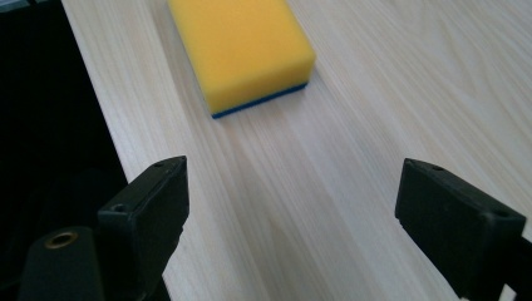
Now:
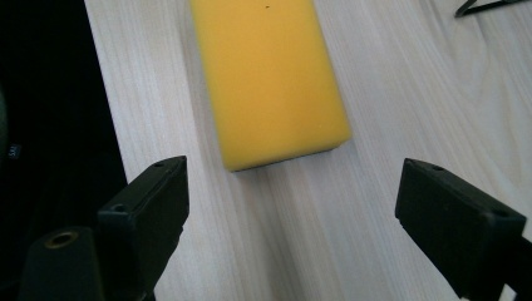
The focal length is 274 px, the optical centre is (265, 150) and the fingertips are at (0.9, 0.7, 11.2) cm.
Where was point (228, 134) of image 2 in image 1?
[207, 66]
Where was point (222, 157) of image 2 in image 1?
[203, 96]
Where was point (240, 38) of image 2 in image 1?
out of view
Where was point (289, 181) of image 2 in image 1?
[271, 124]
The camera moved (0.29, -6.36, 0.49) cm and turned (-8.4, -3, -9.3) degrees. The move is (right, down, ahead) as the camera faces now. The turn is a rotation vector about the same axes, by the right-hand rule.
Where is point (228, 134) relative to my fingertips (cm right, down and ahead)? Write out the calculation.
Match in image 1: (207, 66)
Lens distortion: small
Without the rotation = (207, 66) rotated by (8.4, 3, 9.3) degrees = (237, 13)
Parallax in y = 13 - 134 = -121 px
Pixels from centre = 13 - 150 = -137 px
Depth = (focal length * move down - pixels from centre * move ahead) / parallax = (274 * (-6.36) - (-137) * 0.49) / (-121) = (-1742.64 - (-67.13)) / (-121) = -1675.51 / (-121) = 13.8 cm
Right of the camera = (x - centre x) * depth / focal length = (228 - 265) * 13.8 / 274 = -1.9 cm
Down from the camera = (y - centre y) * depth / focal length = (134 - 150) * 13.8 / 274 = -0.8 cm
Offset = (right, down, depth) - fingertips = (-1.9, -0.8, 13.8) - (0.9, 0.7, 11.2) = (-2.8, -1.5, 2.6) cm
Is that point where the fingertips would close? no
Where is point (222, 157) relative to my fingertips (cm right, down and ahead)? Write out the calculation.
Match in image 1: (203, 96)
Lens distortion: small
Without the rotation = (203, 96) rotated by (8.4, 3, 9.3) degrees = (229, 45)
Parallax in y = 45 - 157 = -112 px
Pixels from centre = 45 - 150 = -105 px
Depth = (focal length * move down - pixels from centre * move ahead) / parallax = (274 * (-6.36) - (-105) * 0.49) / (-112) = (-1742.64 - (-51.45)) / (-112) = -1691.19 / (-112) = 15.1 cm
Right of the camera = (x - centre x) * depth / focal length = (222 - 265) * 15.1 / 274 = -2.4 cm
Down from the camera = (y - centre y) * depth / focal length = (157 - 150) * 15.1 / 274 = 0.4 cm
Offset = (right, down, depth) - fingertips = (-2.4, 0.4, 15.1) - (0.9, 0.7, 11.2) = (-3.3, -0.3, 3.9) cm
Is that point where the fingertips would close? no
